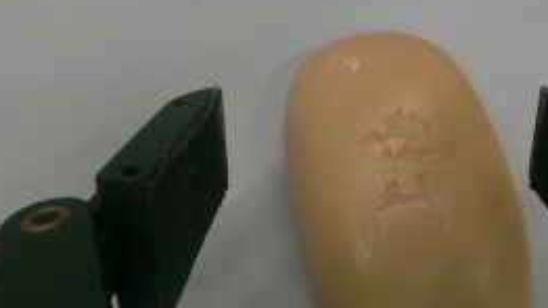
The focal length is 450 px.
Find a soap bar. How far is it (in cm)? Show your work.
Pixel: (413, 223)
Edge pixels: (295, 210), (509, 176)
Apparent size = sqrt((509 - 295)**2 + (210 - 176)**2) = 217 px
Actual size ~ 5.3 cm
Depth = focal length * actual size / apparent size = 450 * 5.3 / 217 = 11.0 cm
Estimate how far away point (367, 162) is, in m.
0.109
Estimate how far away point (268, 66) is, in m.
0.149
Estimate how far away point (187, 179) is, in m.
0.077
